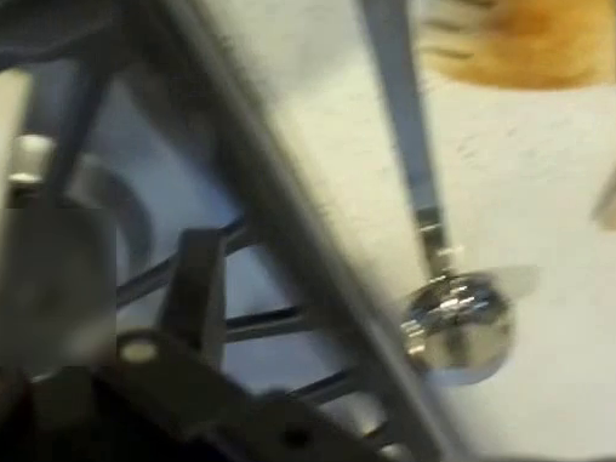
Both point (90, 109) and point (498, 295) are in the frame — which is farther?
point (498, 295)

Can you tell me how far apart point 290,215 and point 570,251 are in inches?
6.52

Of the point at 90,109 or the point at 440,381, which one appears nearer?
the point at 90,109

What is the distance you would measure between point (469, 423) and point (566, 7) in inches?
12.28

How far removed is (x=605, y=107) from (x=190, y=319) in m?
0.319

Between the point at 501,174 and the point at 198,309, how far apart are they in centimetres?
31.3

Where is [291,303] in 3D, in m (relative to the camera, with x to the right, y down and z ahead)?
(-0.008, 0.036, 0.452)

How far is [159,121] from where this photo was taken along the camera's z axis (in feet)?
1.155

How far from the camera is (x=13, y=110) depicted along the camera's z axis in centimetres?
30.3

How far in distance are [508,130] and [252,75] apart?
12.4 cm

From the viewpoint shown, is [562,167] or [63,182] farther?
[562,167]

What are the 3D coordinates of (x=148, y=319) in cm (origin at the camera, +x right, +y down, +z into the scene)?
(-7.8, 4.3, 44.0)

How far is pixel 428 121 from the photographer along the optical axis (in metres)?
0.387

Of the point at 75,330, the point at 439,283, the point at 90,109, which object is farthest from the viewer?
the point at 439,283

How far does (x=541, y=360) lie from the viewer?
544mm

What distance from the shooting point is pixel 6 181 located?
31.7cm

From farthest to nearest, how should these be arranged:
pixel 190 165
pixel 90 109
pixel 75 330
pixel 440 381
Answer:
pixel 440 381, pixel 75 330, pixel 190 165, pixel 90 109

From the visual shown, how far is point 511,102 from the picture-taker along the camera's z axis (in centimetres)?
38.8

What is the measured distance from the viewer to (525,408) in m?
0.579

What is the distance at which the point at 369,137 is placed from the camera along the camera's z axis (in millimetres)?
387

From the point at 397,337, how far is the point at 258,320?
0.284 ft

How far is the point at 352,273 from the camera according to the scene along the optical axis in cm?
45.0

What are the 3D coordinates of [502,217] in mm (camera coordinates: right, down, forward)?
(96, -7, 444)
